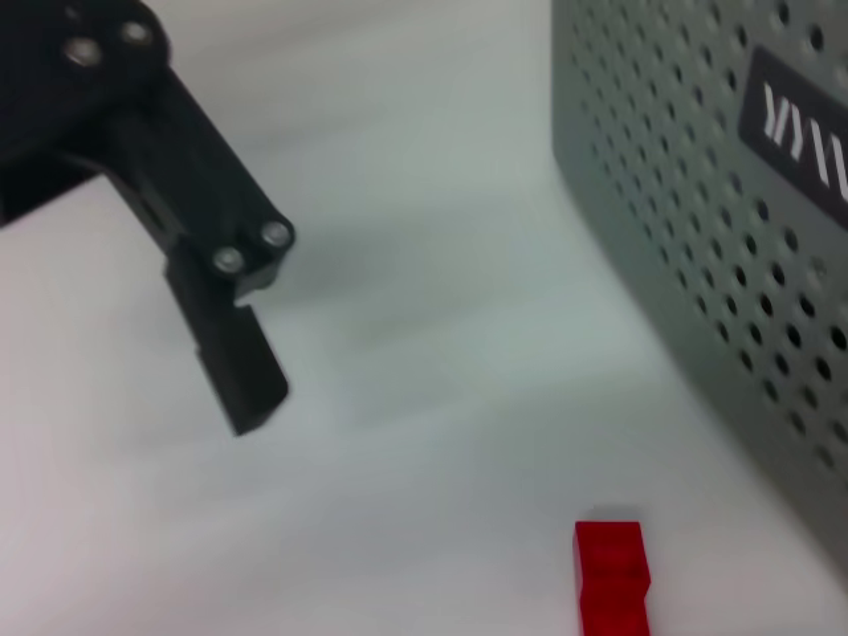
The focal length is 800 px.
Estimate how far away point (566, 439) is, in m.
0.237
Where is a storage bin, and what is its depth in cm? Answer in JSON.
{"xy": [716, 213], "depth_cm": 19.9}
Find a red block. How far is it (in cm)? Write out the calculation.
Position in the image: (610, 577)
Opposite edges: (577, 577), (649, 577)
Span in the image = 649 - 577 = 72 px
Physical span ≈ 1.8 cm
Depth = focal length * physical span / span in the image = 800 * 1.8 / 72 = 20.0 cm
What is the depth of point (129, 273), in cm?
30.2
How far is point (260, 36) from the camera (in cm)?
40.4
